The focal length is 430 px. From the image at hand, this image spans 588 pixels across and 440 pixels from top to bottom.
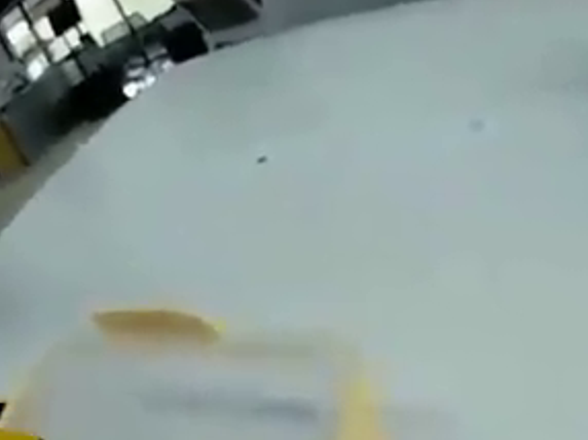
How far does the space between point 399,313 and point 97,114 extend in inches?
195.41

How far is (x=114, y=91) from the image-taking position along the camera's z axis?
4521mm

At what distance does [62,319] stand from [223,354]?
0.187 metres

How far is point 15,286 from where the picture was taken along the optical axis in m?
0.438

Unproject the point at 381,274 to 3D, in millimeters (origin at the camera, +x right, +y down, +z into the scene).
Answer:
(53, 32, 260)

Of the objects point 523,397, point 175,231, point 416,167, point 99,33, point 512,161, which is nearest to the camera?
point 523,397

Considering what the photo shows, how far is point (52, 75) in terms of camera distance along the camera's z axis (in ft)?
14.533

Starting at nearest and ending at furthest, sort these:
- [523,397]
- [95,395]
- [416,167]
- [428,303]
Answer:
[523,397] < [428,303] < [95,395] < [416,167]

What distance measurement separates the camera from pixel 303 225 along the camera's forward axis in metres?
0.325

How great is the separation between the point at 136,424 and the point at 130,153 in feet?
1.552

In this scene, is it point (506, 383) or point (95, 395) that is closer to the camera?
point (506, 383)

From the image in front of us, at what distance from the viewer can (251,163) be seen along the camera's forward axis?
434mm

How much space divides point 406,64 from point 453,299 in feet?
1.258

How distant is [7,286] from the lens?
17.67 inches

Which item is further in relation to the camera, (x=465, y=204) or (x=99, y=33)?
(x=99, y=33)

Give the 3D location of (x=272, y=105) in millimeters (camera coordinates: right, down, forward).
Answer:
(-27, -147, 546)

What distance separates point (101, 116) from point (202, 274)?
475.2 centimetres

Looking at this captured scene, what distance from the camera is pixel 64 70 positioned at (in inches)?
178.85

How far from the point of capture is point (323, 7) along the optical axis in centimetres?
89.7

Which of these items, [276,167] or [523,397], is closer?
[523,397]

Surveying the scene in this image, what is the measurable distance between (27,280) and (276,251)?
321 mm

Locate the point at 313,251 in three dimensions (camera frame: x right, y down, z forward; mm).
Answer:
(13, 22, 297)

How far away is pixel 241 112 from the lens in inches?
22.48
